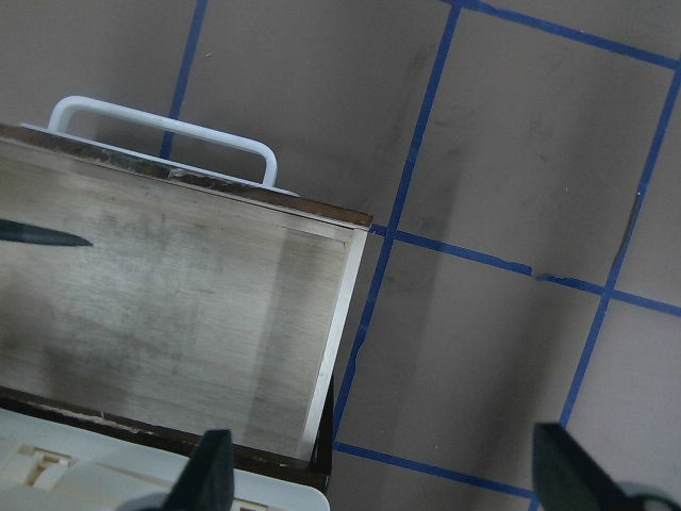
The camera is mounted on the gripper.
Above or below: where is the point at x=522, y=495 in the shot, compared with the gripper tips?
below
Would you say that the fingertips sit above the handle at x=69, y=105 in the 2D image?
no
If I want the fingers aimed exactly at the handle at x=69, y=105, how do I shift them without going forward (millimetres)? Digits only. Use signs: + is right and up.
[-210, 146]
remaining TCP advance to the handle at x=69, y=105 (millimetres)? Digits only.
208
